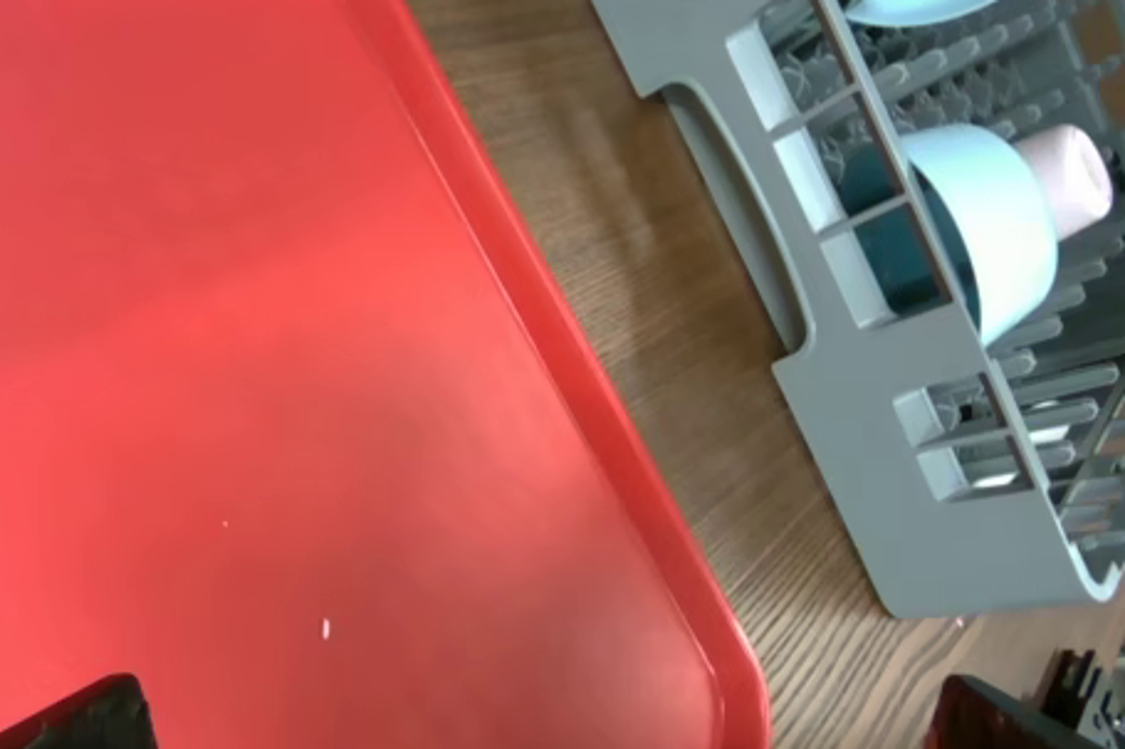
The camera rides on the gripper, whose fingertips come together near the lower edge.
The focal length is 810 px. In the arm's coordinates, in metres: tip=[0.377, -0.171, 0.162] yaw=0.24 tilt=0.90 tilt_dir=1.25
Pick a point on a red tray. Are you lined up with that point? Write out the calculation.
Red tray: pixel (196, 438)
Going straight down, the gripper lands at: (211, 676)
Error right in the picture ≈ -0.013 m
Error up in the picture ≈ 0.070 m
Picture right, in the arm's axes = (cos(yaw), sin(yaw)) = (cos(0.24), sin(0.24)) = (0.971, 0.238)
Picture up, in the arm's axes = (-sin(yaw), cos(yaw)) = (-0.238, 0.971)
Move = error right * picture right + error up * picture up = -0.013 * (0.971, 0.238) + 0.070 * (-0.238, 0.971) = (-0.029, 0.065) m
Target = tip + move = (0.377, -0.171) + (-0.029, 0.065) = (0.348, -0.106) m
Length of the move = sqrt((-0.029)^2 + 0.065^2) = 0.071 m
Lined up (within 0.02 m)? 0.071 >= 0.02, so no
